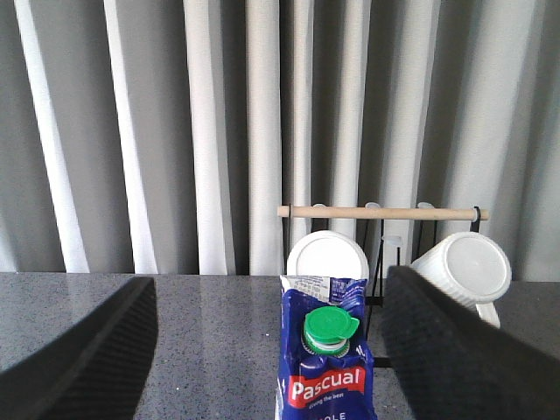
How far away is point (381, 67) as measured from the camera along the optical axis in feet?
1.922

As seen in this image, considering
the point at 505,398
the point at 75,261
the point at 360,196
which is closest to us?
the point at 505,398

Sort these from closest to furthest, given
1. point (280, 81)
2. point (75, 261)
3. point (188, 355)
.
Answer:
point (188, 355) < point (280, 81) < point (75, 261)

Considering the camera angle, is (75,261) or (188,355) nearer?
(188,355)

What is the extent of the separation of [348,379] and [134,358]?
8.53 inches

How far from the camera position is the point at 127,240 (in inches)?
28.91

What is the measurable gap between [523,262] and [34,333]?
0.735 m

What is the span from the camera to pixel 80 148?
0.648 metres

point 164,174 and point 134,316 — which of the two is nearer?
point 134,316

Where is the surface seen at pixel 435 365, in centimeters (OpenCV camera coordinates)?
(3.0, 3.4, 8.5)

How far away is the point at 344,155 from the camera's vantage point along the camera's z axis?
1.955 feet

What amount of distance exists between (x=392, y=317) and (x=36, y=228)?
773 millimetres

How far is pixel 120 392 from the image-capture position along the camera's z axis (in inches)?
3.37

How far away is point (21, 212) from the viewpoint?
2.367 feet

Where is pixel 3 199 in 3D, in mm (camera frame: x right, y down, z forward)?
(-446, 13, 697)

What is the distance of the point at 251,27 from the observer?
0.558 m

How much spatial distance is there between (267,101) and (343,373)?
15.34 inches

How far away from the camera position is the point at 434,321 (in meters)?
0.085

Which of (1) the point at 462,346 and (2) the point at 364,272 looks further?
(2) the point at 364,272

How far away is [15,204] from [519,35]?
79.1 centimetres

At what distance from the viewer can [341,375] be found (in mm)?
276

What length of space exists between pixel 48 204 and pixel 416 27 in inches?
24.71

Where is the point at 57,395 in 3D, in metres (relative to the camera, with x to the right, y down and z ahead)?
(-0.033, 0.030, 0.064)
